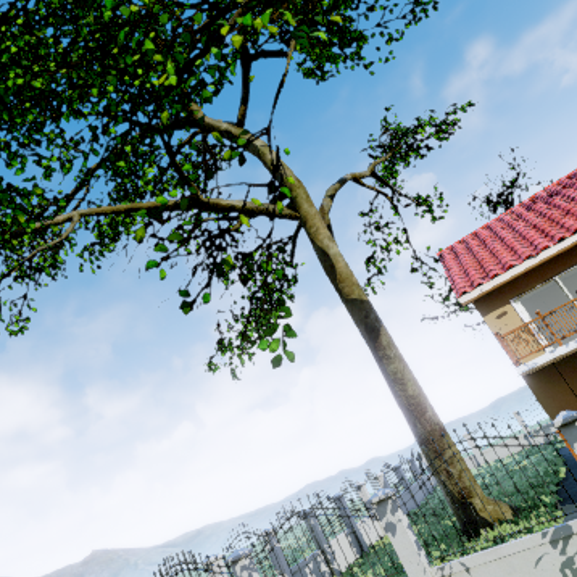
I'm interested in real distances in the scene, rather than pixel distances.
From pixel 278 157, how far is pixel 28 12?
22.9 feet

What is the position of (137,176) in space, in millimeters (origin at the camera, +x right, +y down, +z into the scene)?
(-7279, -5327, 23728)

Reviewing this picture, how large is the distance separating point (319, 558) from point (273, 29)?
58.4ft

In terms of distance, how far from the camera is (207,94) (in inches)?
235

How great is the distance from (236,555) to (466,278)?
43.9 ft

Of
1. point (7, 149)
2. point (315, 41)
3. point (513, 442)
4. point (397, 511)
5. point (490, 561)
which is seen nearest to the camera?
point (490, 561)

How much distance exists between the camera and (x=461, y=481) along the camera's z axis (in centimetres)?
1664

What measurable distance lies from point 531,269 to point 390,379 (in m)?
5.93

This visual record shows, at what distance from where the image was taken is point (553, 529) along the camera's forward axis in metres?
8.22

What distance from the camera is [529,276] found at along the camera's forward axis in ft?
60.5

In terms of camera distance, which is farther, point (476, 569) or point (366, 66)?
point (366, 66)

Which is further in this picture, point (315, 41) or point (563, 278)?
point (563, 278)

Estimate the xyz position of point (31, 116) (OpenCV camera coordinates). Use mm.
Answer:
(-4931, -3277, 9255)

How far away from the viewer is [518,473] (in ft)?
77.8

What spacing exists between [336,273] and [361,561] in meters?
10.9

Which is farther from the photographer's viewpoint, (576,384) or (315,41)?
(315,41)

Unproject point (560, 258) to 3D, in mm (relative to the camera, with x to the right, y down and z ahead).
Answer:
(8595, -969, 18154)

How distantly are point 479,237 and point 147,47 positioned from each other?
1991 centimetres

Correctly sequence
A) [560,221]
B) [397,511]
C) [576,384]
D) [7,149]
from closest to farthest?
[397,511], [7,149], [576,384], [560,221]

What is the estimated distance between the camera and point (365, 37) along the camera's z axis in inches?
814

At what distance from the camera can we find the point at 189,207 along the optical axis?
2040cm

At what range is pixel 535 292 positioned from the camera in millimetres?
23669

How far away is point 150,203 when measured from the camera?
2029cm
